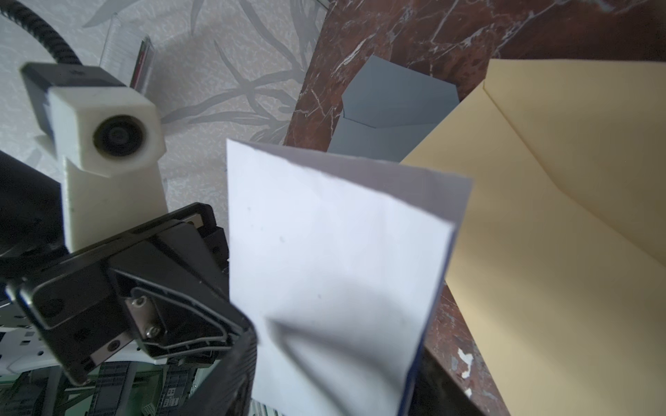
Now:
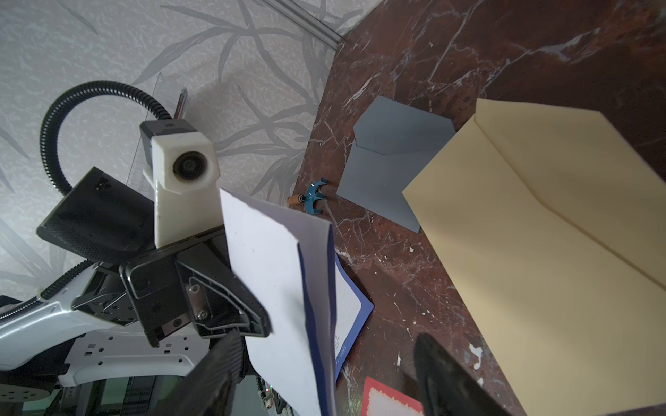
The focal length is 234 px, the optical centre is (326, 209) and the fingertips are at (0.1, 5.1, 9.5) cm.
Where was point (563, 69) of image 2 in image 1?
[604, 21]
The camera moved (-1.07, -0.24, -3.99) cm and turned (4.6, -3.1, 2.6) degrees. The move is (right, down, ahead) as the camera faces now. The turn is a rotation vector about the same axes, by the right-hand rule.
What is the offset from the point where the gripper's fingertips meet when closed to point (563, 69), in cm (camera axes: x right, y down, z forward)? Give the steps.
Match in image 1: (604, 21)
Lens distortion: small
With the camera's turn undone = (604, 21) rotated by (-4.6, 3.1, -2.6) degrees = (609, 27)
Disparity in x = 609 - 563 = 46 px
Pixels from centre = 609 - 326 = 283 px
Depth = (focal length · move right - pixels from centre · move ahead) / disparity = (234 · (-1.07) - 283 · (-3.99)) / 46 = (-250.38 - (-1129.17)) / 46 = 878.79 / 46 = 19.1 cm
Right of the camera ≈ 19.5 cm
Down from the camera ≈ -10.7 cm
From the fingertips = (right, down, depth) - fingertips = (19.5, -10.7, 19.1) - (0.1, 5.1, 9.5) = (19.4, -15.8, 9.6) cm
If I closed now, would that point be between the fingertips? no
